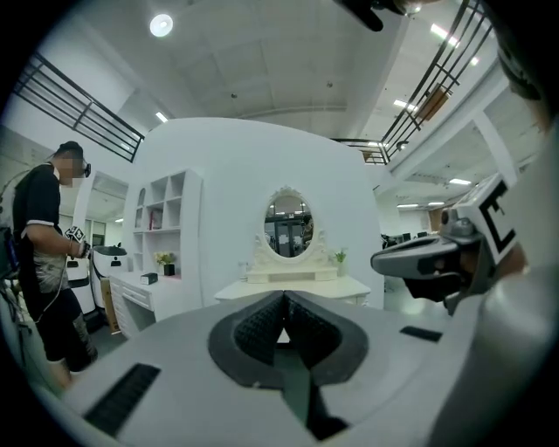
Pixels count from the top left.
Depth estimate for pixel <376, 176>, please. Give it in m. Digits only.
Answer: 2.658
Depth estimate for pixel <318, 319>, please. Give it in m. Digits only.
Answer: 0.066
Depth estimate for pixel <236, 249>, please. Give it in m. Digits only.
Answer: 1.230
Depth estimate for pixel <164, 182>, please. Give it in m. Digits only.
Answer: 1.249
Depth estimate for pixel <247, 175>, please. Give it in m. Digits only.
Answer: 1.335
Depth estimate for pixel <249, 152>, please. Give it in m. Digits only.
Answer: 1.384
